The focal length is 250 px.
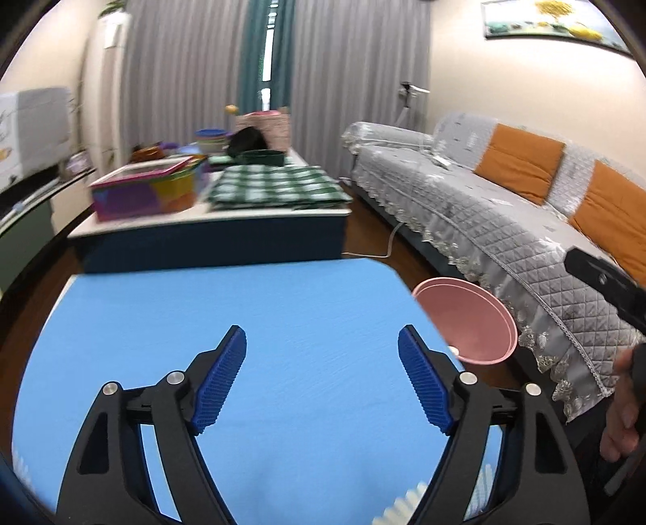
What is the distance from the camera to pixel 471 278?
2.439 feet

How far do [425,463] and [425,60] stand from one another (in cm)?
287.5

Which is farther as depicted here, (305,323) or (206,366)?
(305,323)

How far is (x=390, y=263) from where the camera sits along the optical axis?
42.69 inches

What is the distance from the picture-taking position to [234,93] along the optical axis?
1.631m

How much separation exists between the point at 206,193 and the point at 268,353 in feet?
1.219

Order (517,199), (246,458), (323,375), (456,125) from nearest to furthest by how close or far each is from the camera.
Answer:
(246,458)
(323,375)
(517,199)
(456,125)

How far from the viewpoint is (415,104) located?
6.334 feet

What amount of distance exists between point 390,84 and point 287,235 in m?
2.297

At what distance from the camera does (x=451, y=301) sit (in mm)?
537

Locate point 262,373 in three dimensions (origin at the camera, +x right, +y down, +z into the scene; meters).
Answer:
(-0.072, 0.130, 0.267)

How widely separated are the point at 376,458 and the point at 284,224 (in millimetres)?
373

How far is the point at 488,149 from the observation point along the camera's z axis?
3.634 ft

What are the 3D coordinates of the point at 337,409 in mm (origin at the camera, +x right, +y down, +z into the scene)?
(15, 159, 237)

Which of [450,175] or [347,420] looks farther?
[450,175]

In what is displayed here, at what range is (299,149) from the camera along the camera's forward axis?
207.1 centimetres

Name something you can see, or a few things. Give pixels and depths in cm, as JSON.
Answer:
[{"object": "pink bin", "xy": [484, 347], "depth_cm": 47.0}, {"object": "blue mat", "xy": [242, 307], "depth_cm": 35.8}]

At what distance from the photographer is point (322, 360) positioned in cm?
29.3
